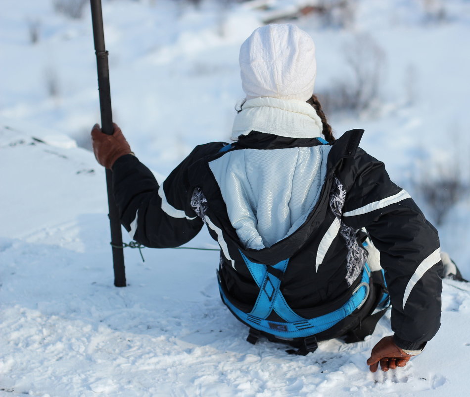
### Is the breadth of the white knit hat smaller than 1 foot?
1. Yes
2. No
1.

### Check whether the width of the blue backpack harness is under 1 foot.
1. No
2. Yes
1.

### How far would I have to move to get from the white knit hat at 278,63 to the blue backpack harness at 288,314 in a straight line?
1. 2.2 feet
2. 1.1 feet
1.

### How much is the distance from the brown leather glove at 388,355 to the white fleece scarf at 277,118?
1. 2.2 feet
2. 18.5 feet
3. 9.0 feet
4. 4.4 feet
1.

